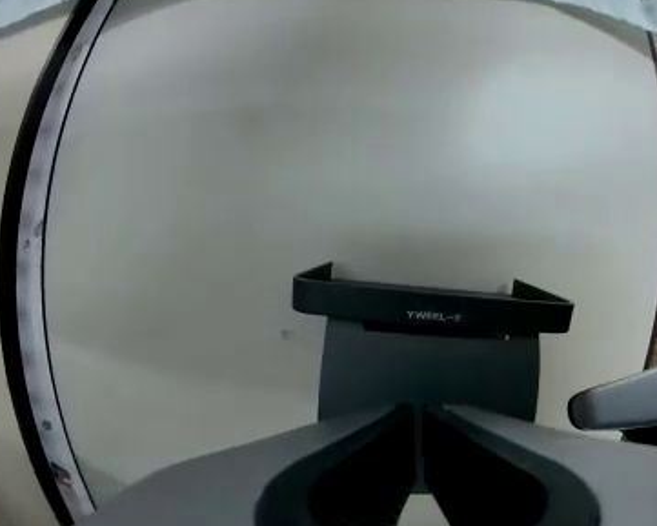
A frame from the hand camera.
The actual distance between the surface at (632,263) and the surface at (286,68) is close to 44.2cm.
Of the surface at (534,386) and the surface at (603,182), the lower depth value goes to the surface at (534,386).
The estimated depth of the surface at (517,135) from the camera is 21.7cm.
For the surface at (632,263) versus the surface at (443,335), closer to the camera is the surface at (443,335).
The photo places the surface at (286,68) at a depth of 27.0cm.
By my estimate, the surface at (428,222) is 23.8cm from the camera.
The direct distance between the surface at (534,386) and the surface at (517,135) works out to 23.8cm.
